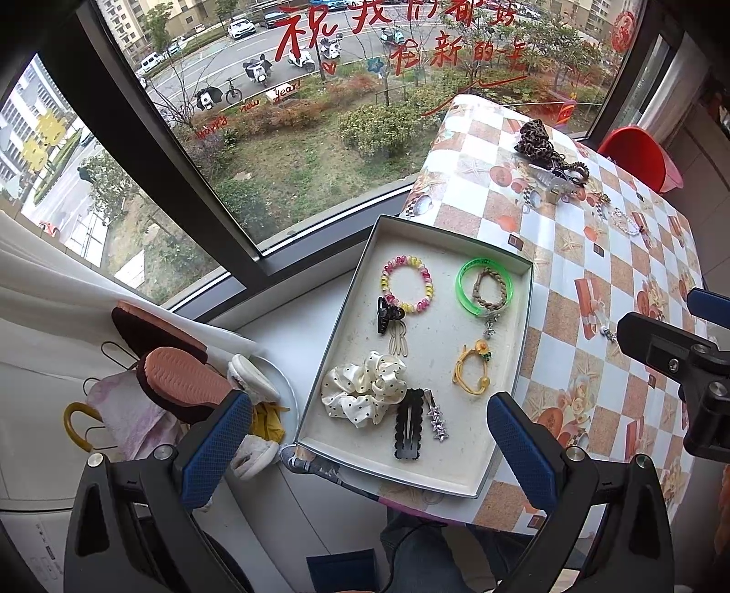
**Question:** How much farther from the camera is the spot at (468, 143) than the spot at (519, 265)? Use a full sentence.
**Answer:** The depth gap between the spot at (519, 265) and the farther spot at (468, 143) is 10 cm.

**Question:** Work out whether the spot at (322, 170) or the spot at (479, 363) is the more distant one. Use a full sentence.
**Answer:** Of the spot at (322, 170) and the spot at (479, 363), the one farther from the camera is the spot at (322, 170).

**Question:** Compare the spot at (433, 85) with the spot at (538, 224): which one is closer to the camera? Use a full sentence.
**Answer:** Between the spot at (433, 85) and the spot at (538, 224), the lens is nearest to the spot at (538, 224).

